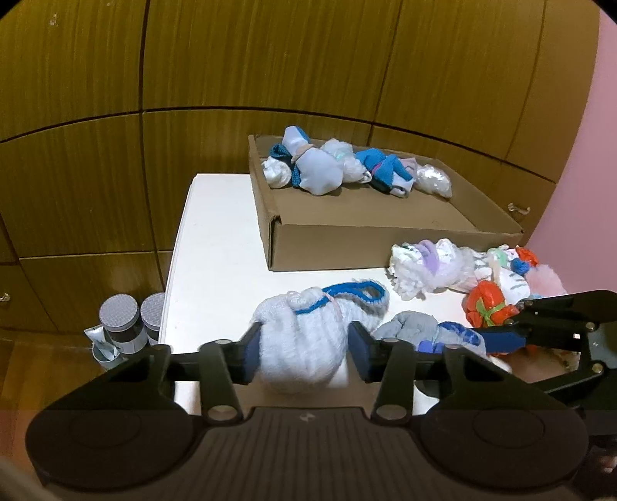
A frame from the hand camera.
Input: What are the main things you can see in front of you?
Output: Cloth bundles, a cardboard box, a white table, wooden panels, grey-lidded containers, a black gripper
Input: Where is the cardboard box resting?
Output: The cardboard box is on the white table, in front of the wooden panels.
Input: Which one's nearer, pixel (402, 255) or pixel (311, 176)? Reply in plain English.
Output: Pixel (402, 255).
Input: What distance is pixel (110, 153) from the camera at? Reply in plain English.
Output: Around 37.0 cm.
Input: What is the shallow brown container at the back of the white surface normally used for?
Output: Holding or carrying things
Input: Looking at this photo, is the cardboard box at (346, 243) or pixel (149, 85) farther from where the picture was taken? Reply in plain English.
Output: The farther one is pixel (149, 85).
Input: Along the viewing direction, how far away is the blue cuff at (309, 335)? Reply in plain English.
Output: About 12.9 cm.
